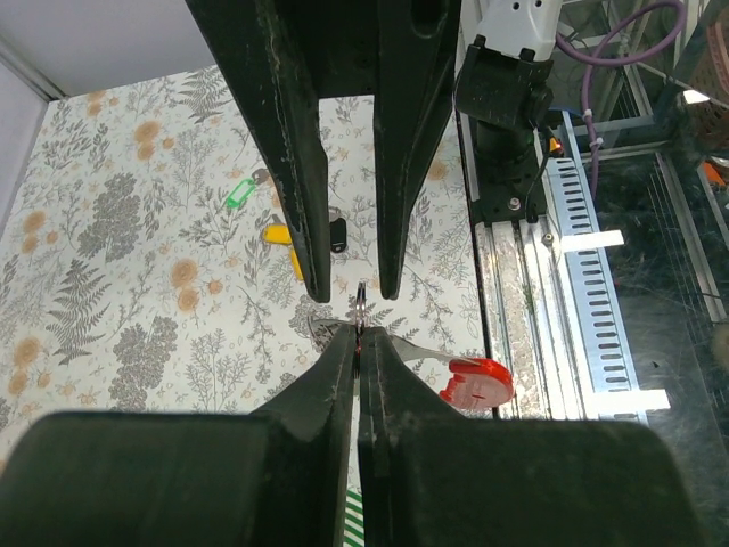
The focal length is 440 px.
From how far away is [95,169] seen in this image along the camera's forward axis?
0.692m

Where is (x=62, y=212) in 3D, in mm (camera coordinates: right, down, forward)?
(-467, -103, 670)

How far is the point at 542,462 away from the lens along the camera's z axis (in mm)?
31

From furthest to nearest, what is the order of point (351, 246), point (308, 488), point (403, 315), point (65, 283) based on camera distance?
1. point (65, 283)
2. point (351, 246)
3. point (403, 315)
4. point (308, 488)

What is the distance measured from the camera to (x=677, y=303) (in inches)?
16.89

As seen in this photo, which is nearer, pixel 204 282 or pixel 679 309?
pixel 679 309

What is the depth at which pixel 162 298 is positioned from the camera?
1.860 ft

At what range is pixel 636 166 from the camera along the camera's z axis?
49.5 cm

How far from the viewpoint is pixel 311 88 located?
5.60 inches

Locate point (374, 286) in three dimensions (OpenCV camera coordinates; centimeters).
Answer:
(0.8, 0.8, 50.7)

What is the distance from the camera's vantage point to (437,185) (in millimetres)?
542

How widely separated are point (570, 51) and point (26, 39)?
0.843m

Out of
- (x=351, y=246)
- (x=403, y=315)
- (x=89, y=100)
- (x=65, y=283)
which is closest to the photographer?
(x=403, y=315)

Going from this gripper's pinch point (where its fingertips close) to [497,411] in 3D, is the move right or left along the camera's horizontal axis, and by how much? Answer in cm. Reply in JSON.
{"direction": "right", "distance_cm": 12.9}

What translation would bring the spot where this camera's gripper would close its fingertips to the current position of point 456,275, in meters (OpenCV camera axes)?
(0.102, -0.023, 0.343)

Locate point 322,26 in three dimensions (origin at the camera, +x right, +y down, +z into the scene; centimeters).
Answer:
(-1.3, -7.4, 12.8)

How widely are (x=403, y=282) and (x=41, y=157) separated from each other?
0.665 meters

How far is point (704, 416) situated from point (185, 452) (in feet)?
1.598

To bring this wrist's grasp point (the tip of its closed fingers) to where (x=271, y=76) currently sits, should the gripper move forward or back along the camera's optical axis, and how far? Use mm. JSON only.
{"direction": "back", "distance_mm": 40}

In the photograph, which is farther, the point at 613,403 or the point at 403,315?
the point at 403,315

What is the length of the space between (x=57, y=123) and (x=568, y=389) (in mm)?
890

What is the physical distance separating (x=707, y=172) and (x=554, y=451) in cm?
58.1

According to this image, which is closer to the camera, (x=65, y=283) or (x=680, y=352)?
(x=680, y=352)

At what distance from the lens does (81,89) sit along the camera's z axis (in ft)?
2.695

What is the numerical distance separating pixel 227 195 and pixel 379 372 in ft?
1.851

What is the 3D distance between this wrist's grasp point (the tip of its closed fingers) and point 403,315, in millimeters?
341

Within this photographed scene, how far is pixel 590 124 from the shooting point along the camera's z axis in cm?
51.8
